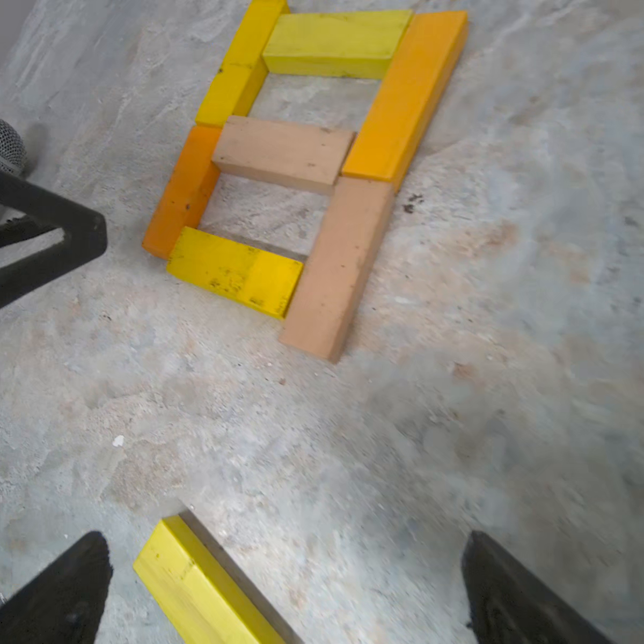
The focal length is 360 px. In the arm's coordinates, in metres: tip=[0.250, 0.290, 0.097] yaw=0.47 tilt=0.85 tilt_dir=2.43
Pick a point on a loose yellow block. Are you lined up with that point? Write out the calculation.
Loose yellow block: at (203, 591)
Where the gripper would land, going straight down: (354, 511)
Gap right in the picture ≈ -0.072 m
Gap up in the picture ≈ -0.035 m
Picture right, in the arm's axes = (cos(yaw), sin(yaw)) = (cos(0.47), sin(0.47)) = (0.892, 0.453)
Picture up, in the arm's axes = (-sin(yaw), cos(yaw)) = (-0.453, 0.892)
Move = gap right · picture right + gap up · picture up = -0.072 · (0.892, 0.453) + (-0.035) · (-0.453, 0.892) = (-0.048, -0.064) m
Goal = tip + move = (0.250, 0.290) + (-0.048, -0.064) = (0.202, 0.226) m
Length of the move = √((-0.048)² + (-0.064)²) = 0.080 m
Lined up (within 0.02 m)? 0.080 ≥ 0.02, so no
